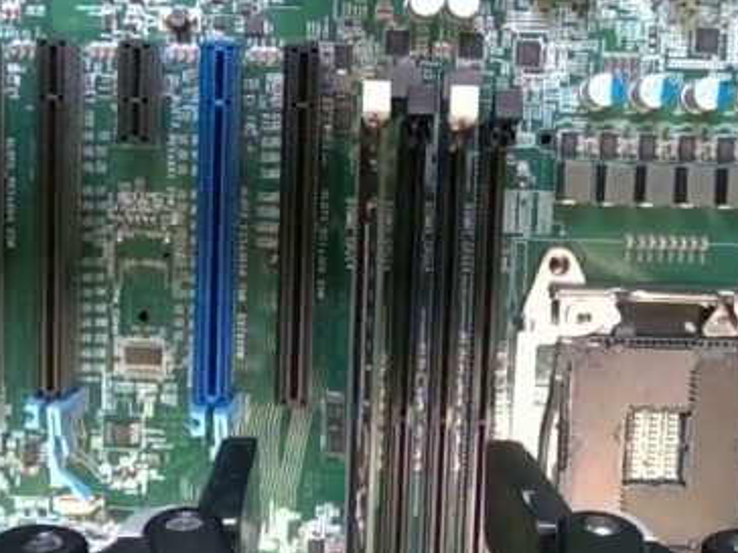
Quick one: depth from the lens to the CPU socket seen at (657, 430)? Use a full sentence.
The camera is separated from the CPU socket seen at (657, 430) by 217mm.
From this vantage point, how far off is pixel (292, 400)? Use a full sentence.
Relative to the camera, pixel (292, 400) sits at a depth of 205mm.
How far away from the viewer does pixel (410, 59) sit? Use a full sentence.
The distance between the lens and pixel (410, 59) is 203mm.
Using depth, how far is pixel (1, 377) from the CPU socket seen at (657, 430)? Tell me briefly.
Straight-line distance, pixel (1, 377) to the CPU socket seen at (657, 430): 173mm.
